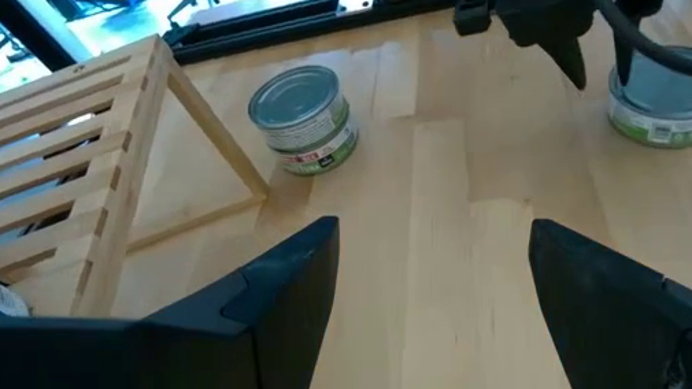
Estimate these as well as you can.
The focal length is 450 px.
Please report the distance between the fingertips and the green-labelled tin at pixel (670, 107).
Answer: 28.1 centimeters
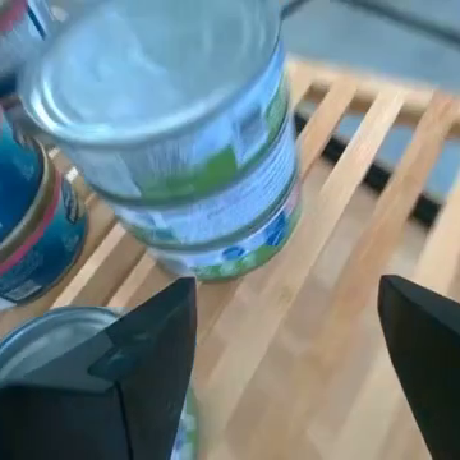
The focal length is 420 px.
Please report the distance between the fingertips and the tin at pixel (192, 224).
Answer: 5.3 centimeters
